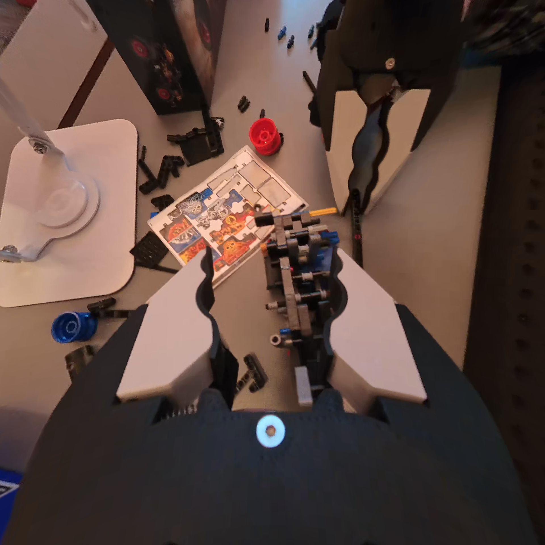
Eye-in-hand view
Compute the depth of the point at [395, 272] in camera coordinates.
Relative to the camera, the point at [395, 272] sits at a depth of 224 millimetres.

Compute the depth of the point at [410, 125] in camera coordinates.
Relative to the camera, the point at [410, 125] sits at a depth of 177 millimetres.

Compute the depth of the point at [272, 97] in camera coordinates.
Relative to the camera, the point at [272, 97] sits at a depth of 283 millimetres.

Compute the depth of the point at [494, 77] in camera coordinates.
Relative to the camera, the point at [494, 77] sits at a depth of 261 millimetres.

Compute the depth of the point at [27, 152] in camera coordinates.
Relative to the camera, the point at [27, 152] sits at a depth of 290 millimetres.

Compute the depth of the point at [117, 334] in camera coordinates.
Relative to the camera, the point at [117, 334] sits at a depth of 76 millimetres.

